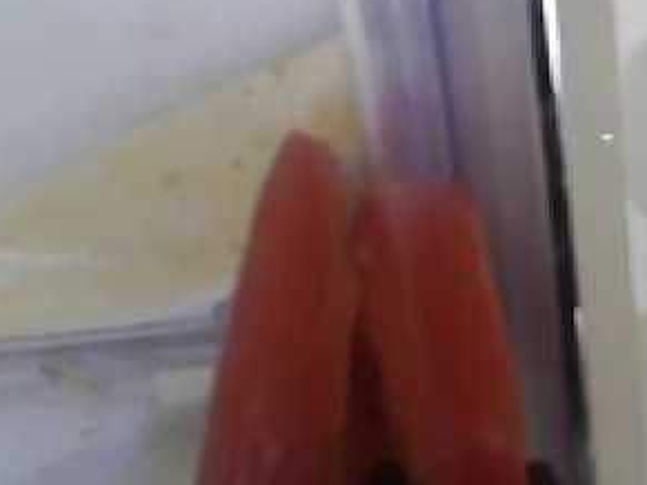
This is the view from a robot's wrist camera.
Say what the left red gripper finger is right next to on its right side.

The other red gripper finger.

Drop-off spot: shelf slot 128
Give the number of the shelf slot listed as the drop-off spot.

The drop-off spot is shelf slot 128.

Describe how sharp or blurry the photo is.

The photo is blurry, with soft edges and little fine detail.

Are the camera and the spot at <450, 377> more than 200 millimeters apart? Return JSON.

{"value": false}

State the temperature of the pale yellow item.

Can't tell from the photo.

